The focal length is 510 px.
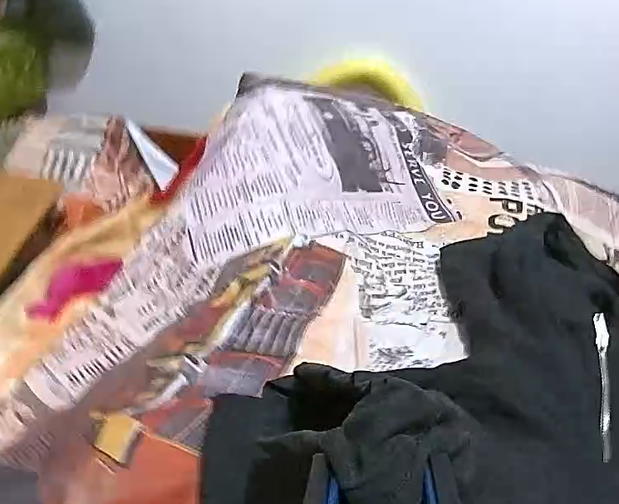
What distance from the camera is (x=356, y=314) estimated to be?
434mm

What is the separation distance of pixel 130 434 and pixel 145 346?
0.101 metres

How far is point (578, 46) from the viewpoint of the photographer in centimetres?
116.8

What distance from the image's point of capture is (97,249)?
19.86 inches

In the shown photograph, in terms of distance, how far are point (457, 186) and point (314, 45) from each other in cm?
88.6

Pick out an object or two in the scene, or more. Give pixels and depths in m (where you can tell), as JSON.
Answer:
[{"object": "black fabric", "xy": [390, 447]}, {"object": "hoodie", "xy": [616, 471], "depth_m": 0.281}]

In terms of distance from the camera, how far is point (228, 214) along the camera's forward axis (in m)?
0.480

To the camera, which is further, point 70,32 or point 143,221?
point 70,32

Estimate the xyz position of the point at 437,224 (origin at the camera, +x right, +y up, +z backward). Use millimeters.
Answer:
(144, 34, -568)

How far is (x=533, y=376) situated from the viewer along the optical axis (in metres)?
0.324

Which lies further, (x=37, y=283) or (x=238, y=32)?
(x=238, y=32)

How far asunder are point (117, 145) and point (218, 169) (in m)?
0.440

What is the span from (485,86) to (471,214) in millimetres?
877

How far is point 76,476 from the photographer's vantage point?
9.59 inches

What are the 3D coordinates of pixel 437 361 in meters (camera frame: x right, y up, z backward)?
(0.097, -0.082, -0.372)

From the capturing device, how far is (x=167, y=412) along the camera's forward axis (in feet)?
1.046

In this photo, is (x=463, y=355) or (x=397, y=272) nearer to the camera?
(x=463, y=355)

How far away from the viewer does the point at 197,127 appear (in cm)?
152.4
